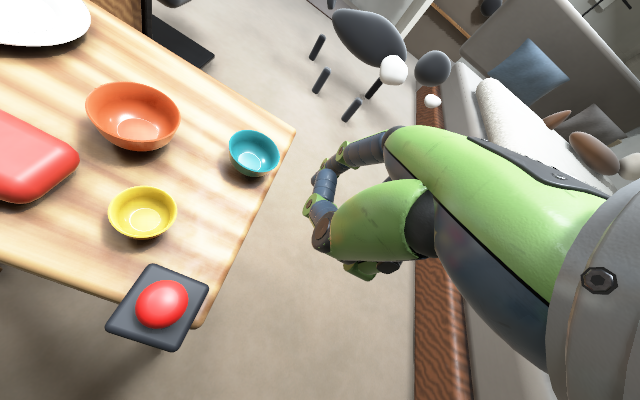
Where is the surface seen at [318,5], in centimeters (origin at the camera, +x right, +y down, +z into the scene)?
(-1.6, -211.5, 278.6)

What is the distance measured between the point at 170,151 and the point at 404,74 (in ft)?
5.967

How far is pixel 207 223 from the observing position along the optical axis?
35.6cm

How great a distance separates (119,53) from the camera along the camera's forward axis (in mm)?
413

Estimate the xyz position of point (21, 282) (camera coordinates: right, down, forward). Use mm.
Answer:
(-909, 251, 781)

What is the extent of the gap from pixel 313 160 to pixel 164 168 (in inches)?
51.89

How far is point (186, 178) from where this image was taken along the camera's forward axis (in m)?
0.371

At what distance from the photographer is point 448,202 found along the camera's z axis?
68 millimetres

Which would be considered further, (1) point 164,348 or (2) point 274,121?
(2) point 274,121

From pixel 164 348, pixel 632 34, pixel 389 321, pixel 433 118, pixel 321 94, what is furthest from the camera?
pixel 632 34

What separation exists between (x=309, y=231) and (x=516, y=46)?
2694 mm

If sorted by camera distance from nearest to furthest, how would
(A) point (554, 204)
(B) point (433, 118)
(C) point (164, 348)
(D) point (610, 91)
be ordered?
(A) point (554, 204)
(C) point (164, 348)
(B) point (433, 118)
(D) point (610, 91)

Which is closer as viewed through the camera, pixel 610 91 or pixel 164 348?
pixel 164 348

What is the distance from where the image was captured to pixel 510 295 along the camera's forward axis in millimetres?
51

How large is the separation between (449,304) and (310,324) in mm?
710

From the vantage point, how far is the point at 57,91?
0.340 m

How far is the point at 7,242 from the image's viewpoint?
25.3cm

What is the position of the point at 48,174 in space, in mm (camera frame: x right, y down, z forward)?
(-284, -27, 268)

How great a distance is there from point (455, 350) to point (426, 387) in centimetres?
22.2

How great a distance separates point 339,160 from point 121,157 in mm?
323

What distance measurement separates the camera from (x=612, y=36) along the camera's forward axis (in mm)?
3059

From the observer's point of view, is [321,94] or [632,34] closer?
[321,94]

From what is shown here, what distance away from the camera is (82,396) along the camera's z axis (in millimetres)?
735
